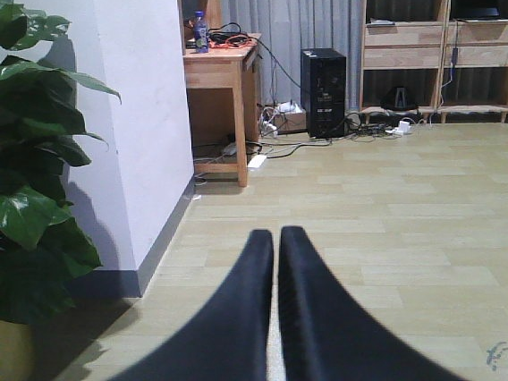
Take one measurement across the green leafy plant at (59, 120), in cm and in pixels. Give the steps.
Real size ~ 72.7 cm
Edges: (59, 16), (59, 311)
Size in the image = 311 - 16 = 295 px
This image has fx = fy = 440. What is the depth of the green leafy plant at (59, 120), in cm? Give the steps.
Distance from the camera = focal length * real size / size in the image = 440 * 72.7 / 295 = 108.4 cm
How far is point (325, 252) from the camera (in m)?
1.860
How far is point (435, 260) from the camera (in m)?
1.608
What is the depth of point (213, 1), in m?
3.309
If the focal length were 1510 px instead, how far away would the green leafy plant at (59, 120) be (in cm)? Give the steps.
Distance from the camera = focal length * real size / size in the image = 1510 * 72.7 / 295 = 372.1 cm
